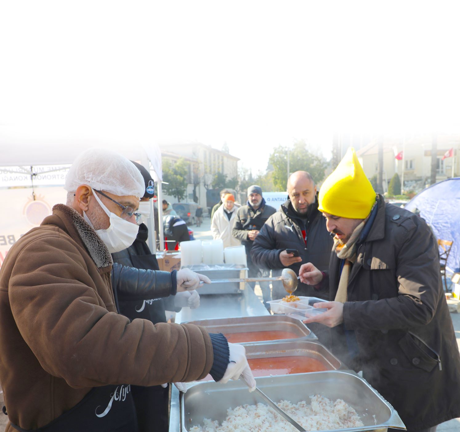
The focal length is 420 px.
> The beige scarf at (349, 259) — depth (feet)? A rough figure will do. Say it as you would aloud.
five feet
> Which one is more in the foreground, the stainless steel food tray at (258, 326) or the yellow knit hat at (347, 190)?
the yellow knit hat
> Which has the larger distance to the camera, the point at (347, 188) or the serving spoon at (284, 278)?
the serving spoon at (284, 278)
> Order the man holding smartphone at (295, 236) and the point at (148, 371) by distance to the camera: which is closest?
the point at (148, 371)
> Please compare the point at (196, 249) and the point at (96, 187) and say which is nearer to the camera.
the point at (96, 187)
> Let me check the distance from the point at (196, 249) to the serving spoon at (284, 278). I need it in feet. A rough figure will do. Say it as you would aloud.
two feet
